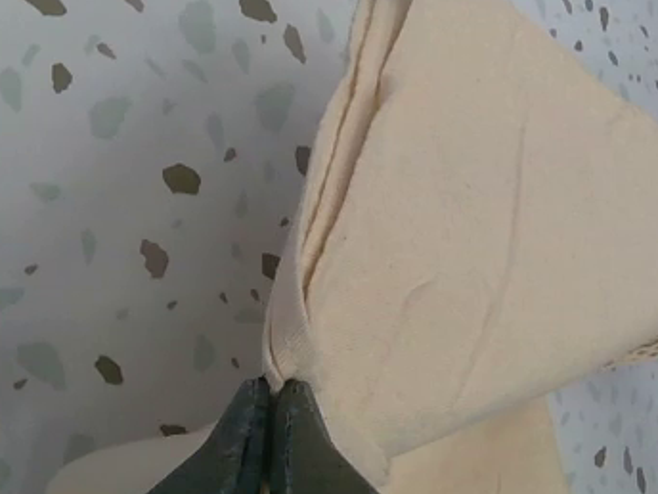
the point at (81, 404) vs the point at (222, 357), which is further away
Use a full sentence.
Of the point at (81, 404) and the point at (222, 357), the more distant from the viewpoint is the point at (222, 357).

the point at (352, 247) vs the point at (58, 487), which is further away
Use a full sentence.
Of the point at (352, 247) and the point at (58, 487), the more distant from the viewpoint is the point at (58, 487).

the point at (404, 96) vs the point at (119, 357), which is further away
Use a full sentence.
Of the point at (404, 96) and the point at (119, 357), the more distant from the viewpoint is the point at (119, 357).

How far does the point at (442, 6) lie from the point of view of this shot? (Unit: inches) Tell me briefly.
The point at (442, 6) lies at roughly 7.4in from the camera.

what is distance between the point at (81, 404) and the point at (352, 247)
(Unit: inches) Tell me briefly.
Straight-line distance, the point at (81, 404) to the point at (352, 247): 6.4in.

